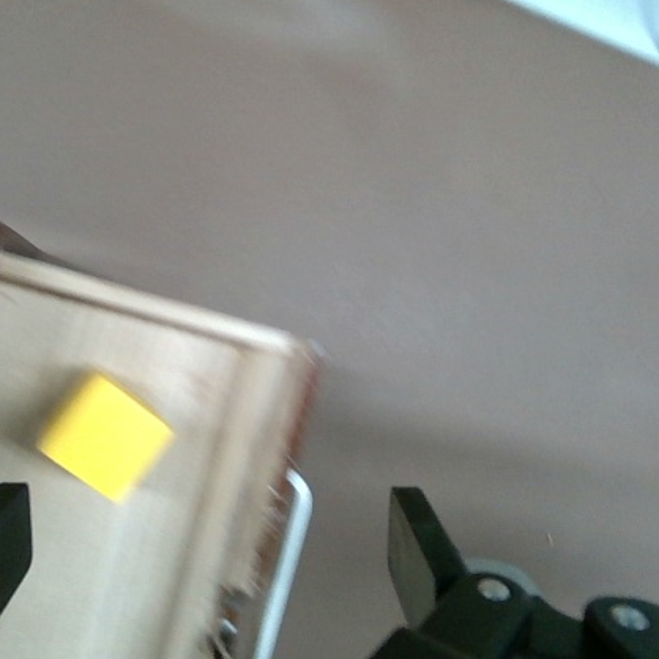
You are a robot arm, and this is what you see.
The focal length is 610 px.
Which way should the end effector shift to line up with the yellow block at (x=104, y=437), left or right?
Left, that's it.

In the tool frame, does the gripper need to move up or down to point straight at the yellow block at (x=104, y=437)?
It's down in the gripper's frame.

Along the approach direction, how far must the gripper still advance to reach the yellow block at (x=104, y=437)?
I'd say 0.179 m.

